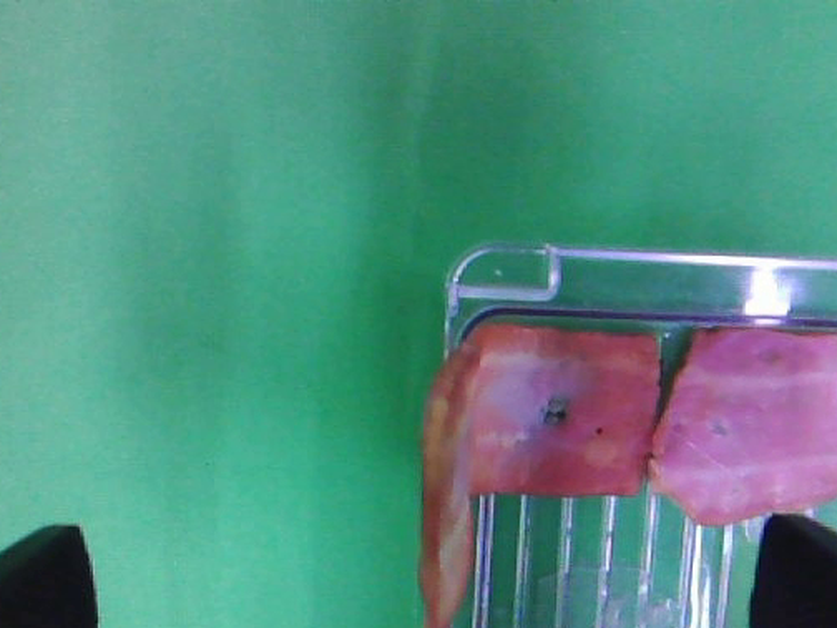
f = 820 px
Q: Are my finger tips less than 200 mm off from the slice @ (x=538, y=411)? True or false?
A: True
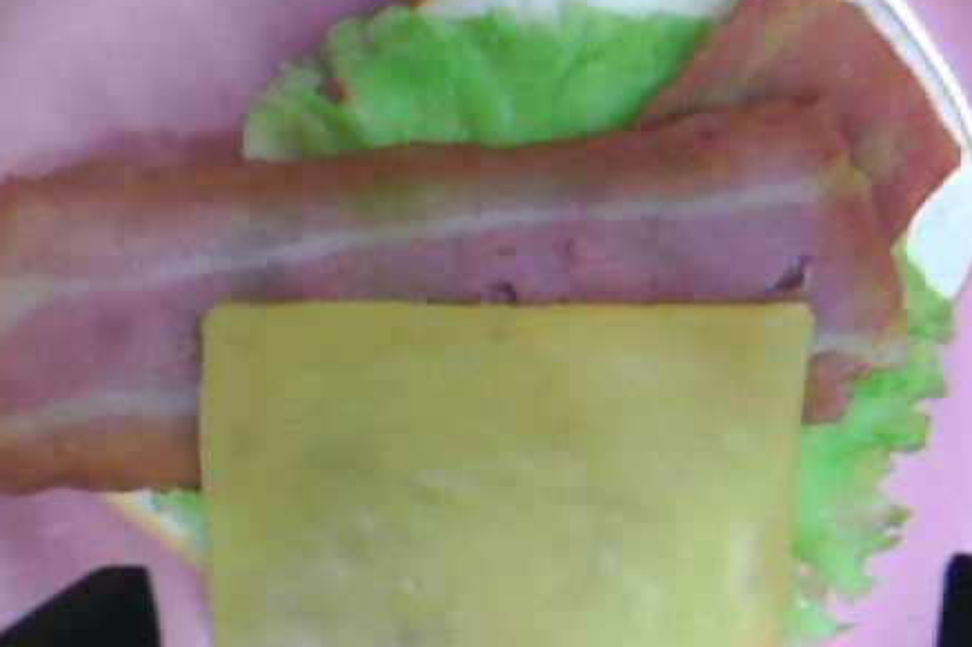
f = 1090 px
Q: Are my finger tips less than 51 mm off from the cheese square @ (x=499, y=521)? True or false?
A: True
